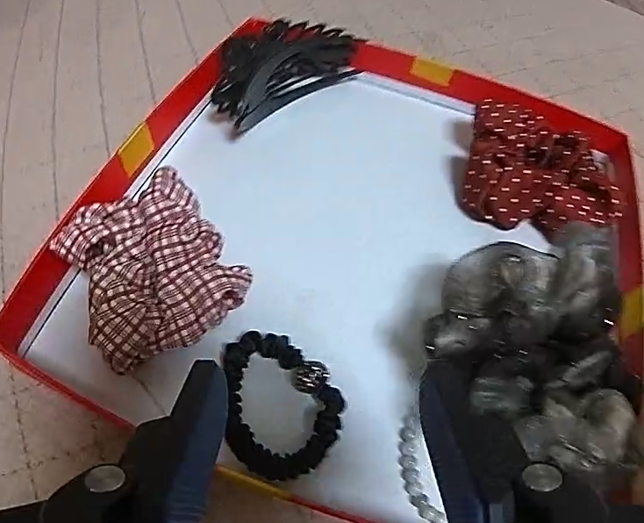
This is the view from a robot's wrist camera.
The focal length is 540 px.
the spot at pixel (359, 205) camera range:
0.28 metres
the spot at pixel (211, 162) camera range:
0.29 metres
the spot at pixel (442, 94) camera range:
0.33 metres
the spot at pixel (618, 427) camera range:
0.17 metres
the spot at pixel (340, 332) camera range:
0.23 metres
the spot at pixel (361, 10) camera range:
0.41 metres
